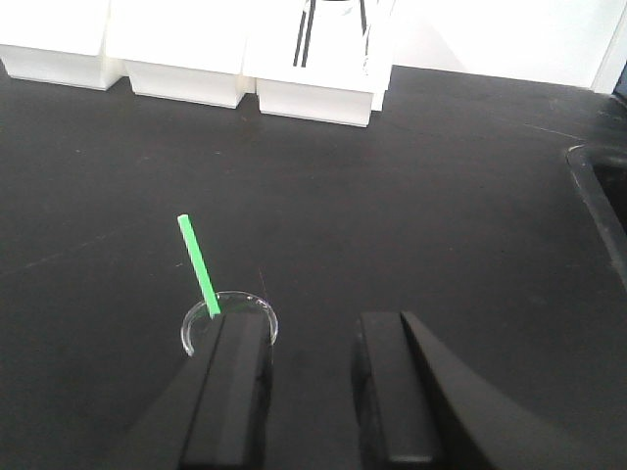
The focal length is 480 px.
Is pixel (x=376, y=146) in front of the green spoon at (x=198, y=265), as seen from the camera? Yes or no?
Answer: no
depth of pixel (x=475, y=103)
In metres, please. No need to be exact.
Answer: 0.63
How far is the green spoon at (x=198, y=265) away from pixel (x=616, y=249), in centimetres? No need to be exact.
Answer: 36
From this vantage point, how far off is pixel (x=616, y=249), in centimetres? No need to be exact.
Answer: 42
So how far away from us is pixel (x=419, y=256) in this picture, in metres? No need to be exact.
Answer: 0.39
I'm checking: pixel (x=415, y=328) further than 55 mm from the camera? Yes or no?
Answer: yes
